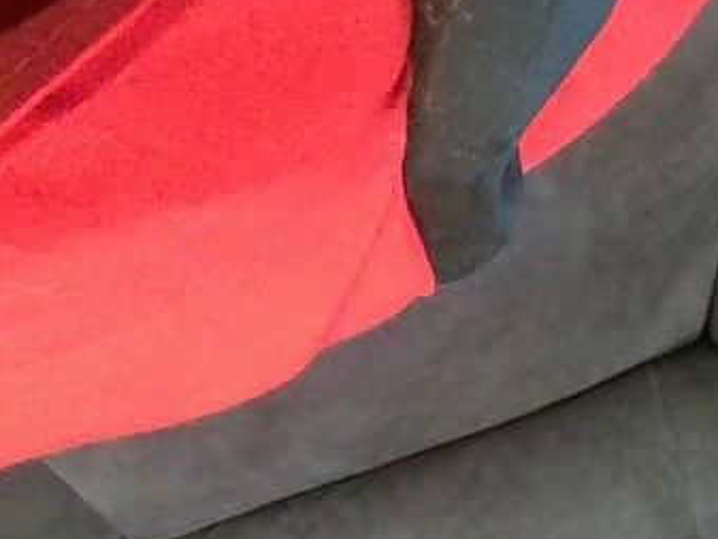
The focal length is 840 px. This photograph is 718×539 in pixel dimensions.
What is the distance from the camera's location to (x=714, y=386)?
628mm

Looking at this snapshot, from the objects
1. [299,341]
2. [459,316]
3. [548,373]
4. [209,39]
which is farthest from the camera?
[548,373]

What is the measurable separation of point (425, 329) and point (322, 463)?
158 millimetres

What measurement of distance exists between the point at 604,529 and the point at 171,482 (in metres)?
0.304

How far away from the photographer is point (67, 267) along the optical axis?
0.060 m

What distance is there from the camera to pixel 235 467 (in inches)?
23.51

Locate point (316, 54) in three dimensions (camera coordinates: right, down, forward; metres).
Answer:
(-0.003, -0.015, 0.059)

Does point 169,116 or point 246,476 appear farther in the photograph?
point 246,476

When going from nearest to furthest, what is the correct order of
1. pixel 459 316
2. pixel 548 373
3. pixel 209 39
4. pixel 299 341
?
pixel 209 39
pixel 299 341
pixel 459 316
pixel 548 373

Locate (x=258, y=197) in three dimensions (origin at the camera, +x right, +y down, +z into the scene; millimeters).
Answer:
(-8, -6, 64)

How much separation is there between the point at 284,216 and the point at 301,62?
13 mm

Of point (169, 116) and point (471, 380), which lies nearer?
point (169, 116)

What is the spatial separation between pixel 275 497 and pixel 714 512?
308mm

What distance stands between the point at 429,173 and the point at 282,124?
0.015 metres

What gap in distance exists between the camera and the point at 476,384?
585mm

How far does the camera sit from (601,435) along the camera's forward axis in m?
0.623

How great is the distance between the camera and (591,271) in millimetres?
533

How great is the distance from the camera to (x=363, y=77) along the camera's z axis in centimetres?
6.2

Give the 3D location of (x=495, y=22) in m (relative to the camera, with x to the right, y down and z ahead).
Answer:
(0.009, -0.016, 0.057)

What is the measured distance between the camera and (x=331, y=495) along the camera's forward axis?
0.646m

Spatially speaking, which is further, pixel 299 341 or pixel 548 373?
pixel 548 373

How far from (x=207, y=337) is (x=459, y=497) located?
1.894 ft

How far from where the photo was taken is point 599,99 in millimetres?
103
